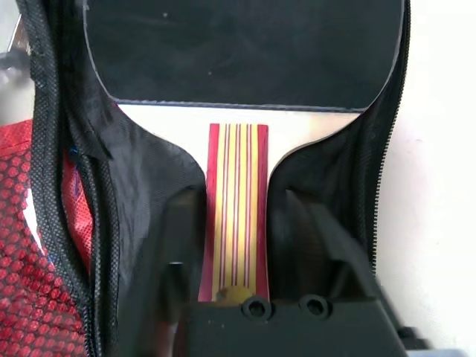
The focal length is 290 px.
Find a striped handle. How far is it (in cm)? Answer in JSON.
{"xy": [238, 201], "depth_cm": 11.7}
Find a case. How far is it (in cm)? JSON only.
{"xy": [357, 178], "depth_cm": 12.8}
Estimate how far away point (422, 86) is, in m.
0.14
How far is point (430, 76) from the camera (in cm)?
14.1
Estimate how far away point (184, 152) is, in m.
0.12
